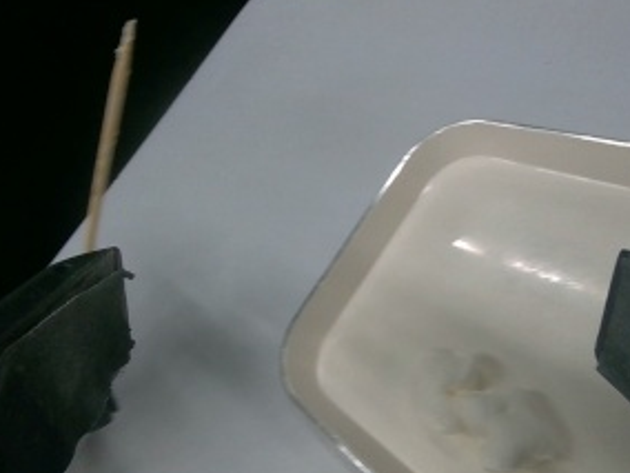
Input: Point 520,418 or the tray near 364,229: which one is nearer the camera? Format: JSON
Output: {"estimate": "point 520,418"}
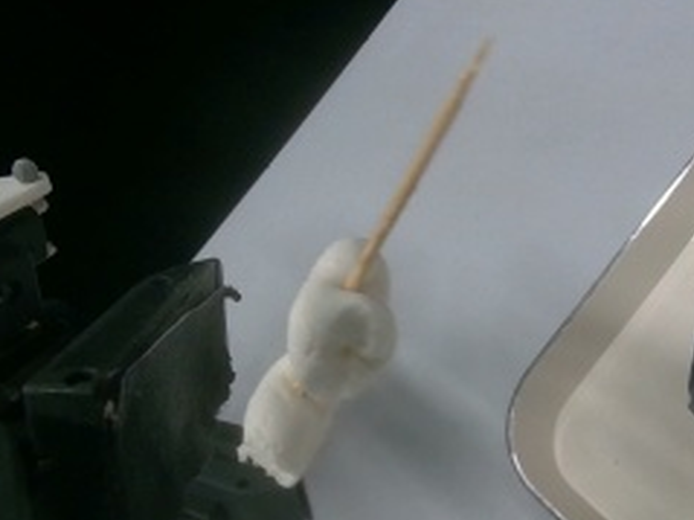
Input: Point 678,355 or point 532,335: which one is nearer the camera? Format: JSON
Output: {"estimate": "point 678,355"}
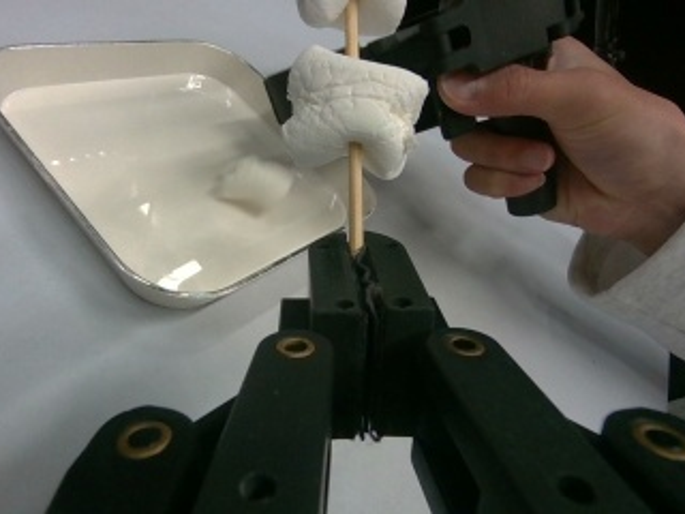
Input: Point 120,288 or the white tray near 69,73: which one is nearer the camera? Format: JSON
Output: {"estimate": "point 120,288"}
